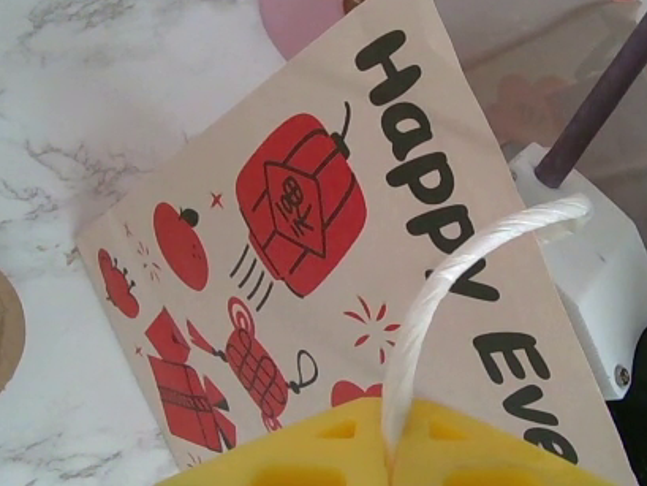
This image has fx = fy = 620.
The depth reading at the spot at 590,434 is 141 mm.
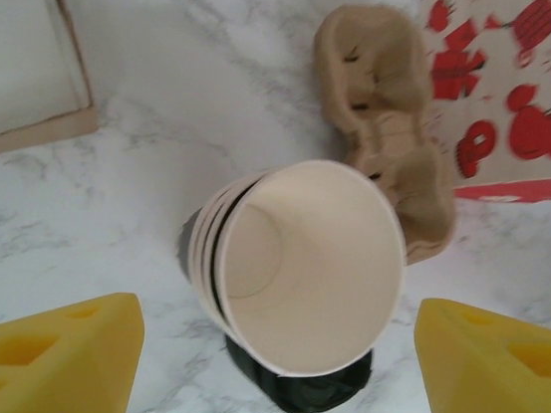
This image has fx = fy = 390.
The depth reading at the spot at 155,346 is 286 mm.
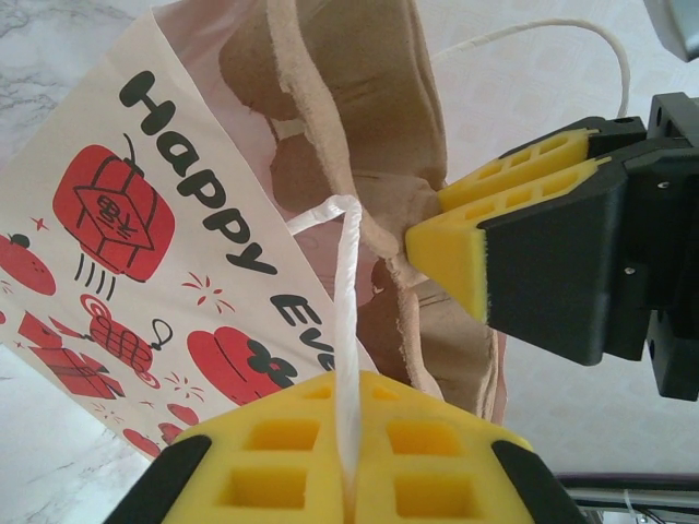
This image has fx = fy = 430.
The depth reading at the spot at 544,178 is 130 mm.
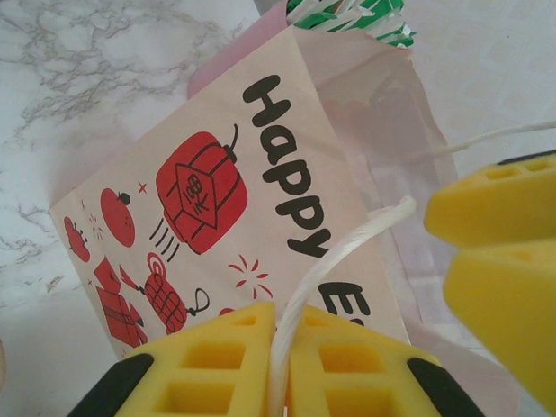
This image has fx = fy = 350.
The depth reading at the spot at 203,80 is 393 mm.
